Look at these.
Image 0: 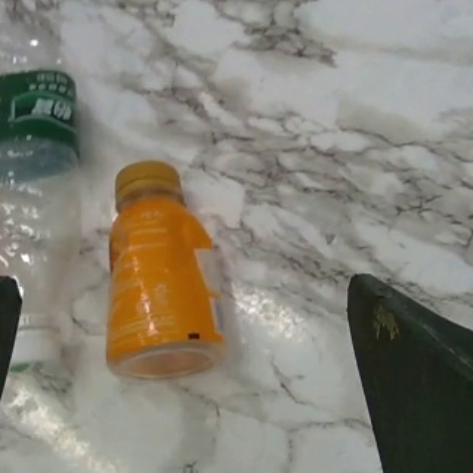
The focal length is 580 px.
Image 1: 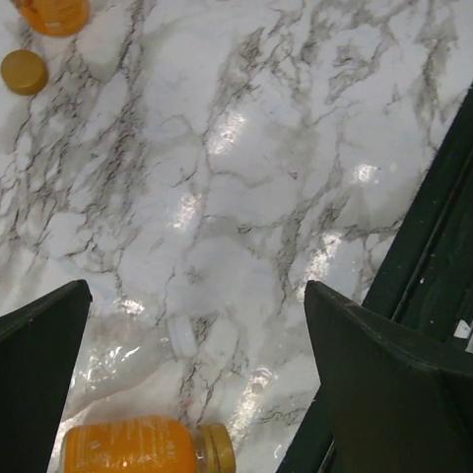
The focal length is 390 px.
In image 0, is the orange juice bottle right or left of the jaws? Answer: left
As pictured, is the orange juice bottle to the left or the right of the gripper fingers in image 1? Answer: left
